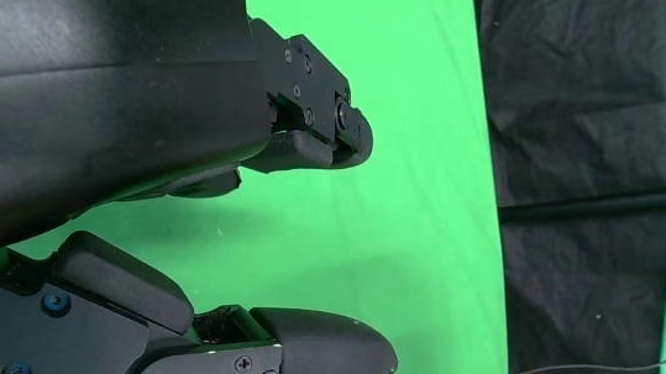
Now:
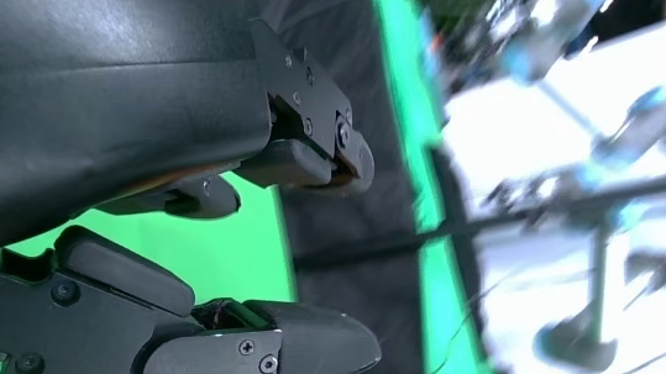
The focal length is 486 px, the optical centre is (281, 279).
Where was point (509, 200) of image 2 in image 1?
out of view
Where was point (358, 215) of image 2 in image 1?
[592, 162]
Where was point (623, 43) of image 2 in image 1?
out of view
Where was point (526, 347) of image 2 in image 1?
out of view
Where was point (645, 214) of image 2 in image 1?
out of view
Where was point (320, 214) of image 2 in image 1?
[539, 158]
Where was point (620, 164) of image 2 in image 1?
out of view
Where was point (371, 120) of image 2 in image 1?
[627, 35]
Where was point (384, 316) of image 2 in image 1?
[612, 285]
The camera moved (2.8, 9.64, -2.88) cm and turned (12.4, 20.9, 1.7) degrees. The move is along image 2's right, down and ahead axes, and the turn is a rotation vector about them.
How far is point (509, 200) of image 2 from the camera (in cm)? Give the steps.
Same point in image 1: out of view, so can't triangulate
Depth: about 128.9 cm
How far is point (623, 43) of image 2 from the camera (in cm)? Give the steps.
Same point in image 1: out of view, so can't triangulate
Depth: about 158.9 cm
